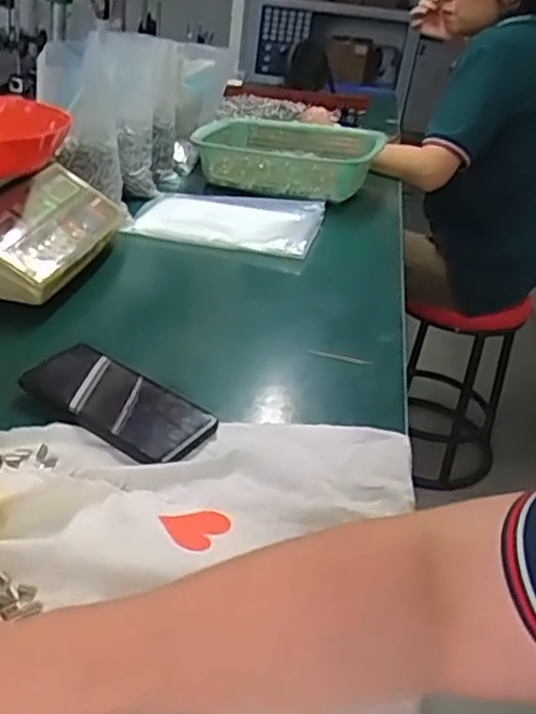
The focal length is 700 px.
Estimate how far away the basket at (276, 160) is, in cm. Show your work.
Opposite edges: (190, 136), (376, 155)
Physical span across the view: about 31.6 cm
Span in pixels = sqrt((376 - 190)^2 + (155 - 136)^2) = 187 px
Depth = focal length * physical span / span in pixels = 700 * 31.6 / 187 = 118.3 cm
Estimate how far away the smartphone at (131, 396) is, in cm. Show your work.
Opposite edges: (42, 362), (194, 449)
Physical span across the view: about 14.4 cm
Span in pixels = sqrt((194 - 42)^2 + (449 - 362)^2) = 175 px
Depth = focal length * physical span / span in pixels = 700 * 14.4 / 175 = 57.6 cm
